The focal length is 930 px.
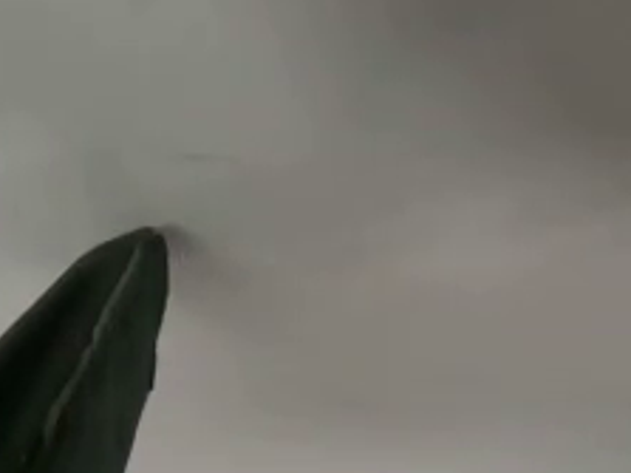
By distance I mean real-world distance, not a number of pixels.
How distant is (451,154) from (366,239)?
33 millimetres

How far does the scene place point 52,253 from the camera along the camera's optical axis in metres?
0.16

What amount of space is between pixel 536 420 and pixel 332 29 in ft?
0.85

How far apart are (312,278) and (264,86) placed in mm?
70

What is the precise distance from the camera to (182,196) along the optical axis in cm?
16.3

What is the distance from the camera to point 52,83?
13.2 cm

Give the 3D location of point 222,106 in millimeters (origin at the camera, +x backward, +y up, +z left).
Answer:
(-143, 19, 13)

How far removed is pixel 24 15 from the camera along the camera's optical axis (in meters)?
0.12

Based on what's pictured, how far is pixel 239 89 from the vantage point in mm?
140

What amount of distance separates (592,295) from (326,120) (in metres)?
0.12

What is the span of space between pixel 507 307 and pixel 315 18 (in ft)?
0.43

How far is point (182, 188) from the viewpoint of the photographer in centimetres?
16.0

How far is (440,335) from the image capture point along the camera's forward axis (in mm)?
249

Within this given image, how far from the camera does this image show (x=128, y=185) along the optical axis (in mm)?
154

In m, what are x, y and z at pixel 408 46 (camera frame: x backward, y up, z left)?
(-0.137, 0.028, -0.014)

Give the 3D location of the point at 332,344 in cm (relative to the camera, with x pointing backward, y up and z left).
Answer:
(-24.1, -2.8, -0.5)

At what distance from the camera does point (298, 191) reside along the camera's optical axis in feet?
0.55
